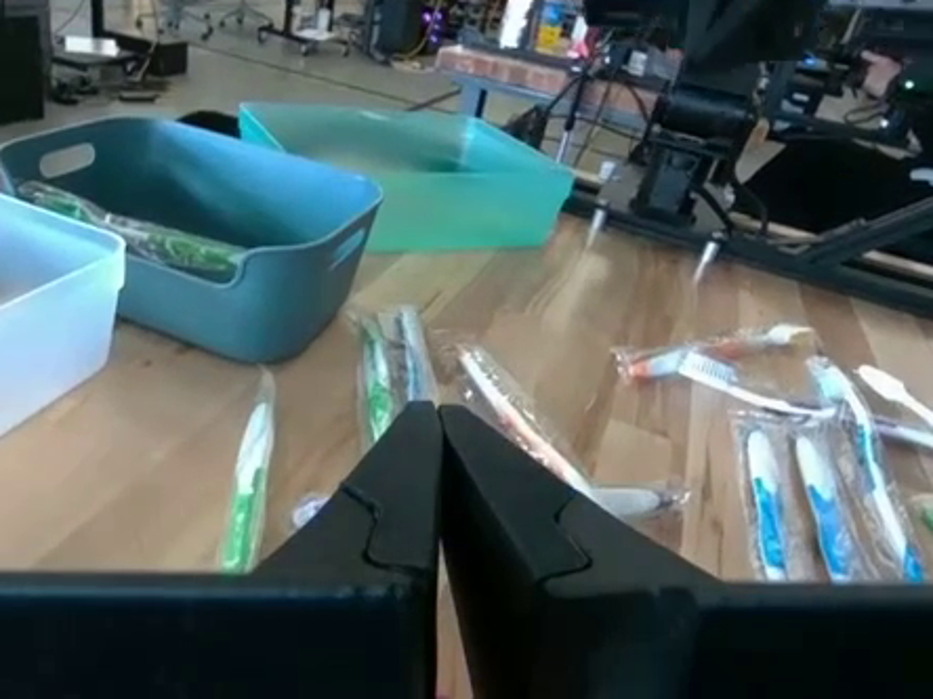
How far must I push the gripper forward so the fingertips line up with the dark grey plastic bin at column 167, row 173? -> Approx. 0.402 m.
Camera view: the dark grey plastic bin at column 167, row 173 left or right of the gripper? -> Hmm, left.
